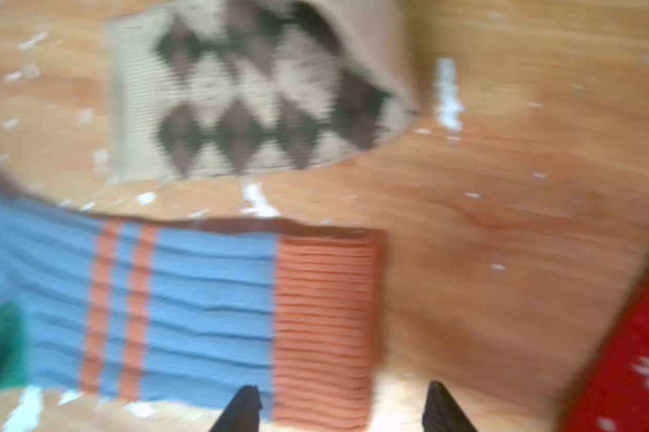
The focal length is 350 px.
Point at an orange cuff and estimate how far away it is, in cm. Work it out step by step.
Pixel: (324, 332)
Opposite edges: (273, 329), (380, 335)
Apparent span = sqrt((380 - 273)^2 + (335 - 329)^2) = 107 px
Real span ≈ 4.5 cm
Depth = focal length * real span / apparent span = 350 * 4.5 / 107 = 14.7 cm
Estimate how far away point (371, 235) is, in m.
0.144
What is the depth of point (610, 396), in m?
0.120
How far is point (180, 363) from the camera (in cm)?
15.1
